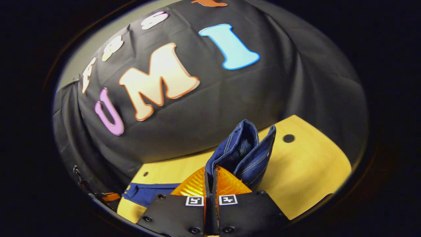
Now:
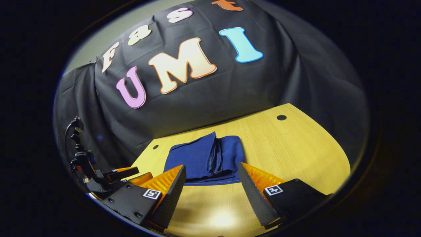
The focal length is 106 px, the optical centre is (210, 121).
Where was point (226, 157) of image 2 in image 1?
hidden
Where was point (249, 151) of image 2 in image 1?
hidden
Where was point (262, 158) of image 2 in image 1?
hidden
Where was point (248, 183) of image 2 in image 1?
on the gripper
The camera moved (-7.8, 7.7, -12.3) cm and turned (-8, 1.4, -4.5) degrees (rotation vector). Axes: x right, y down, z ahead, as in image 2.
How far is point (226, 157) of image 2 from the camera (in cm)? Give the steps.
Same point in image 1: hidden, so can't triangulate
Depth by eye ≈ 35.3 cm
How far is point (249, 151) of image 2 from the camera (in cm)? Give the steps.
Same point in image 1: hidden, so can't triangulate
Depth by eye ≈ 41.1 cm
